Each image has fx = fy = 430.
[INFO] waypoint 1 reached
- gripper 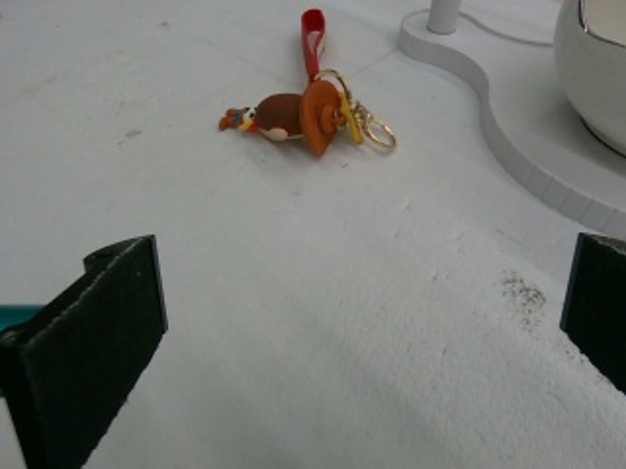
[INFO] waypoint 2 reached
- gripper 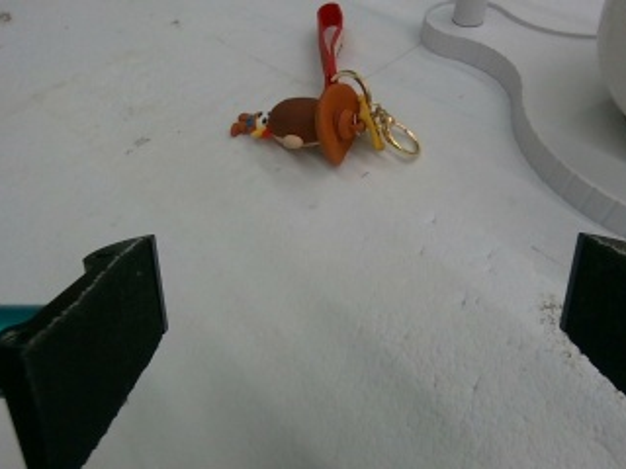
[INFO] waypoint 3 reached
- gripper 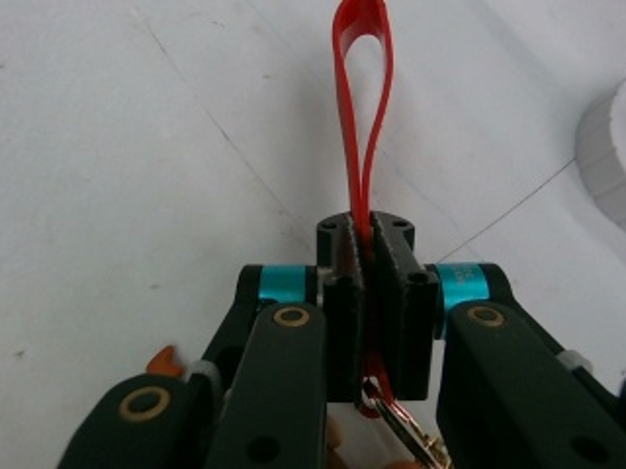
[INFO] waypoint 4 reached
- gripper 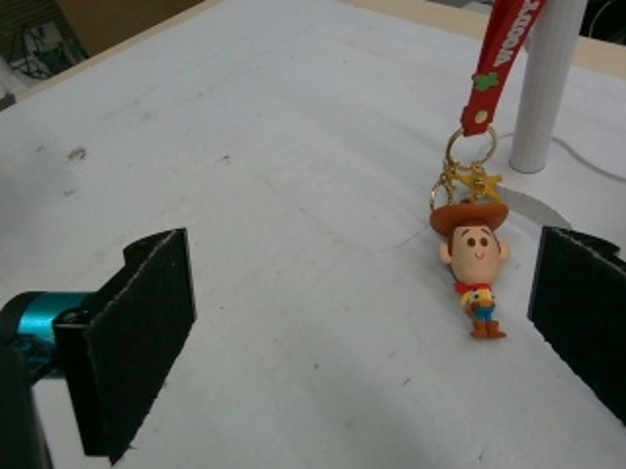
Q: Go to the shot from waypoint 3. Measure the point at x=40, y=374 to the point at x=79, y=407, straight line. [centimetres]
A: 1.4
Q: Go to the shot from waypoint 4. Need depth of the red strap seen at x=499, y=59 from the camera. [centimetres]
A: 19.7
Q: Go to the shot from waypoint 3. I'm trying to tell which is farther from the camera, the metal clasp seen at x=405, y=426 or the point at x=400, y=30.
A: point at x=400, y=30
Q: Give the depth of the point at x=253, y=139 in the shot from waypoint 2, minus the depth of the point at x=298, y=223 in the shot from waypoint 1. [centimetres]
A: 3.3
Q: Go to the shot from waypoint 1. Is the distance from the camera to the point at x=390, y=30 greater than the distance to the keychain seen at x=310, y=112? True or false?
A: True
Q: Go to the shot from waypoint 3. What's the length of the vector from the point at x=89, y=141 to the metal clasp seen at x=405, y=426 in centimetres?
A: 11.9
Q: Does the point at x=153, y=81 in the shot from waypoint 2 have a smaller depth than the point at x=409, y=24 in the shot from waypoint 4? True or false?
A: True
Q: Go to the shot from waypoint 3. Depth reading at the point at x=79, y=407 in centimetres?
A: 10.8
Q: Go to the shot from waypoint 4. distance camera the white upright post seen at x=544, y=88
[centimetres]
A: 21.2
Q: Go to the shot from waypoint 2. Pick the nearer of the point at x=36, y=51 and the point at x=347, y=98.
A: point at x=347, y=98
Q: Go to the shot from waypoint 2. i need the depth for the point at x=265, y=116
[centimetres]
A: 22.8
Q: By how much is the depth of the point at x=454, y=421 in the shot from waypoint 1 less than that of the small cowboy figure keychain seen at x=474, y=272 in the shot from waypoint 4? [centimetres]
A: 6.8
